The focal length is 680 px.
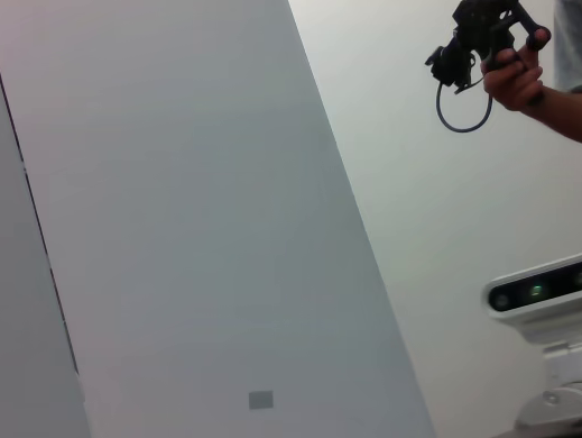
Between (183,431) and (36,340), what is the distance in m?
0.208

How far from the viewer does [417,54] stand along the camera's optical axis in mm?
2519

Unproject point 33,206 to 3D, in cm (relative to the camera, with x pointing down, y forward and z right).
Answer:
(-1.6, 84.8, -32.4)

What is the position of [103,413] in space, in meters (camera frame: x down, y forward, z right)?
(0.236, 0.827, -0.227)

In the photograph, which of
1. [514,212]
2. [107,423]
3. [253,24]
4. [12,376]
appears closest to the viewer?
[12,376]

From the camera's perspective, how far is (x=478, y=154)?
242.6cm

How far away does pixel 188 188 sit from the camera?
2.910 feet

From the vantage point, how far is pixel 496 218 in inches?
93.81

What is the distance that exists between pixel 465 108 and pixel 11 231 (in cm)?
190.9

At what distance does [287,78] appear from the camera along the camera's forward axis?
93.3 centimetres

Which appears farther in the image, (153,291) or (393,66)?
(393,66)

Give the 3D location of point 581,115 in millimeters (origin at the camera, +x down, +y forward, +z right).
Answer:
(-147, 990, 408)

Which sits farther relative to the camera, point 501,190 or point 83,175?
point 501,190

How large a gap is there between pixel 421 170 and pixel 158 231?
1750mm

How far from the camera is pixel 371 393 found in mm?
885

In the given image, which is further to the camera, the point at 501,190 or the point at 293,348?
the point at 501,190

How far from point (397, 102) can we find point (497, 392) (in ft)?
3.494

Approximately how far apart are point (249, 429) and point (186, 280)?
7.88 inches

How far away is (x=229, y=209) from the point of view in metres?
0.891

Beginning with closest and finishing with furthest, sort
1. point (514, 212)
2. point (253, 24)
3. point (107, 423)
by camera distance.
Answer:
point (107, 423) < point (253, 24) < point (514, 212)

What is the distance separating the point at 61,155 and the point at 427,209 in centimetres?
178.7

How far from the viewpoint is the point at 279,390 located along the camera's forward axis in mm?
865

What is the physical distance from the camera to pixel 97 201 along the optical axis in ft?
2.836
